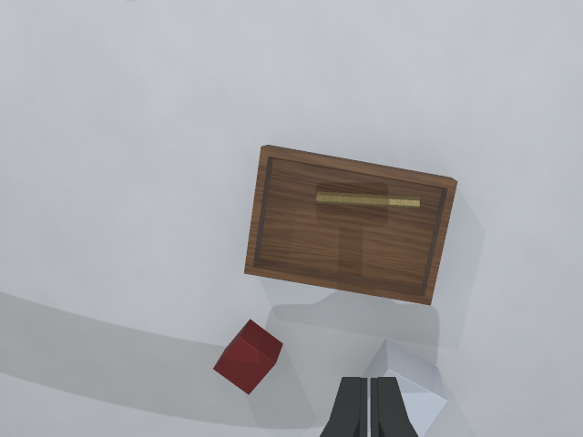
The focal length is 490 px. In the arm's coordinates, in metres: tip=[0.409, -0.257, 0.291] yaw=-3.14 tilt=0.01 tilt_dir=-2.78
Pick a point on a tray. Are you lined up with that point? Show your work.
Tray: at (347, 231)
Going straight down, the gripper lands at: (367, 234)
Gap right in the image ≈ -0.013 m
Gap up in the image ≈ 0.003 m
Image right, in the arm's axes = (cos(yaw), sin(yaw)) = (cos(-3.14), sin(-3.14)) = (-1.000, -0.002)
Image up, in the arm's axes = (-sin(yaw), cos(yaw)) = (0.002, -1.000)
Move = gap right * image right + gap up * image up = -0.013 * (-1.000, -0.002) + 0.003 * (0.002, -1.000) = (0.013, -0.003) m
Target = tip + move = (0.409, -0.257) + (0.013, -0.003) = (0.422, -0.260) m
Length of the move = sqrt(0.013^2 + (-0.003)^2) = 0.013 m
Lined up (within 0.02 m)? 0.013 < 0.02, so yes
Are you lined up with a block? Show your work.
Block: at (412, 383)
Going straight down, the gripper lands at: (367, 234)
Gap right in the image ≈ 0.029 m
Gap up in the image ≈ -0.086 m
Image right, in the arm's axes = (cos(yaw), sin(yaw)) = (cos(-3.14), sin(-3.14)) = (-1.000, -0.002)
Image up, in the arm's axes = (-sin(yaw), cos(yaw)) = (0.002, -1.000)
Move = gap right * image right + gap up * image up = 0.029 * (-1.000, -0.002) + (-0.086) * (0.002, -1.000) = (-0.029, 0.086) m
Target = tip + move = (0.409, -0.257) + (-0.029, 0.086) = (0.380, -0.171) m
Length of the move = sqrt((-0.029)^2 + 0.086^2) = 0.091 m
Lined up (within 0.02 m)? 0.091 >= 0.02, so no
